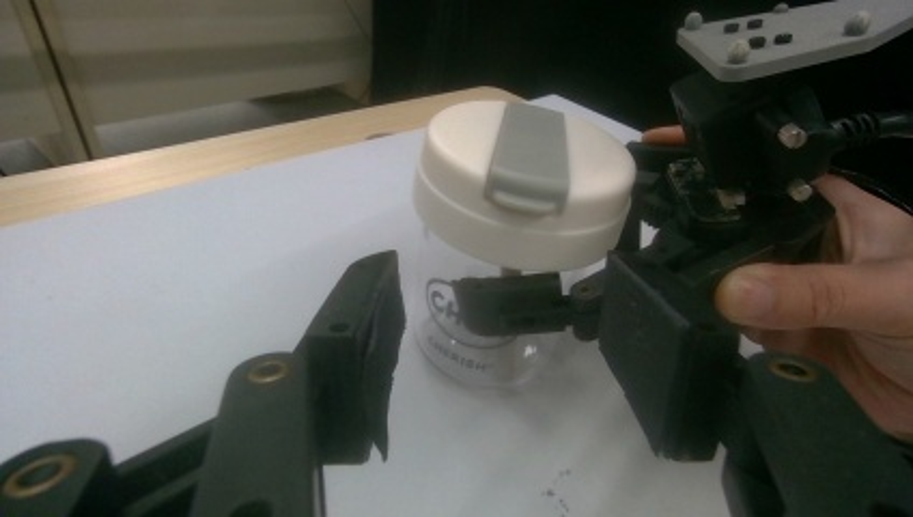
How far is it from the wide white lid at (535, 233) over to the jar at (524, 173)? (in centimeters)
2.0 centimeters
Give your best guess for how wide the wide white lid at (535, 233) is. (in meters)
0.073 meters
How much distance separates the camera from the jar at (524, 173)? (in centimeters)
14.6 centimeters
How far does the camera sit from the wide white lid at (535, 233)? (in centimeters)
15.2 centimeters
